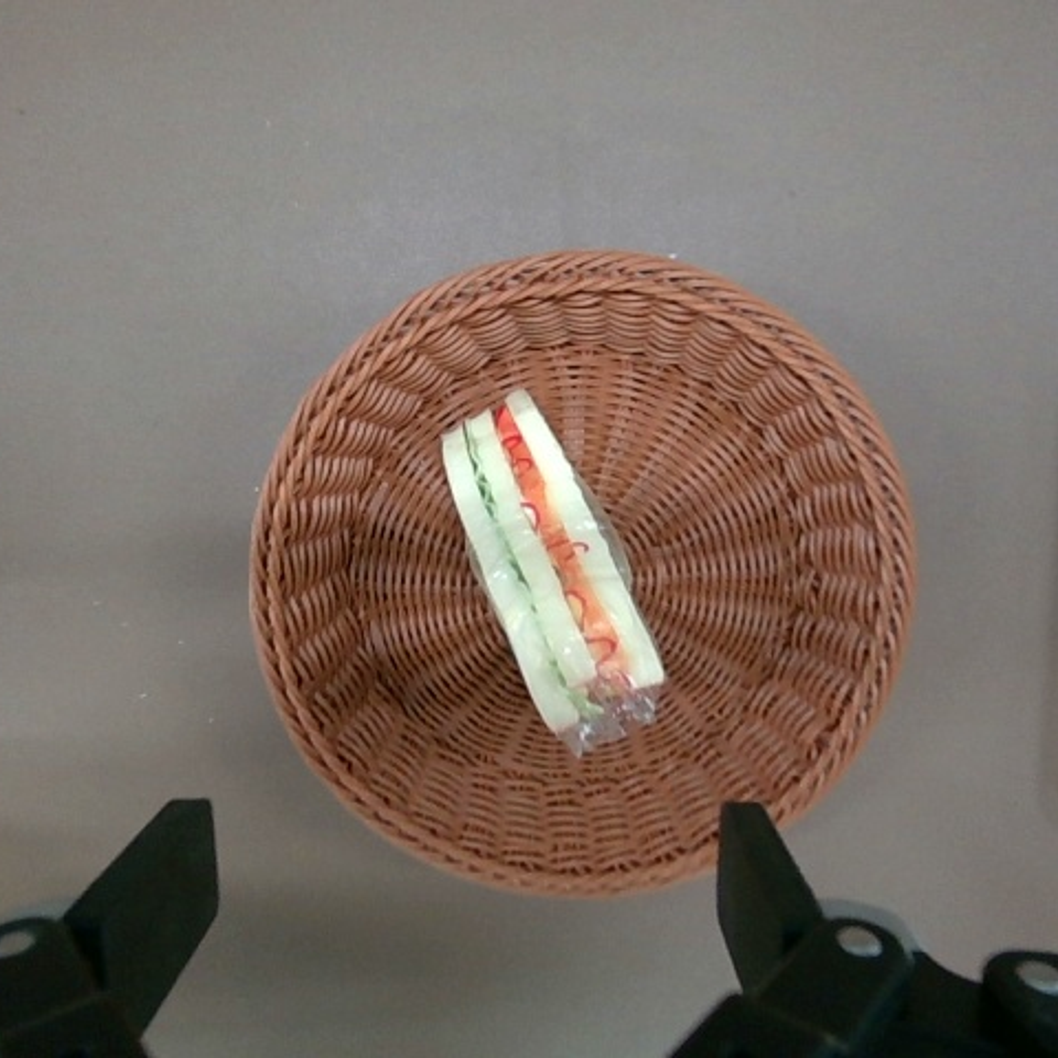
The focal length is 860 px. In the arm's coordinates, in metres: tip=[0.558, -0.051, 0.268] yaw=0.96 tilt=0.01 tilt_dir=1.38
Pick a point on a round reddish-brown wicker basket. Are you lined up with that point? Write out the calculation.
Round reddish-brown wicker basket: pixel (730, 446)
Spot straight below the gripper: (498, 609)
Offset right in the image ≈ 0.107 m
Offset up in the image ≈ 0.056 m
Image right, in the arm's axes = (cos(yaw), sin(yaw)) = (cos(0.96), sin(0.96)) = (0.574, 0.819)
Image up, in the arm's axes = (-sin(yaw), cos(yaw)) = (-0.819, 0.574)
Move = offset right * image right + offset up * image up = 0.107 * (0.574, 0.819) + 0.056 * (-0.819, 0.574) = (0.016, 0.120) m
New position = tip + move = (0.558, -0.051) + (0.016, 0.120) = (0.574, 0.069) m
Length of the move = sqrt(0.016^2 + 0.120^2) = 0.121 m
Lined up (within 0.02 m)? 0.121 >= 0.02, so no
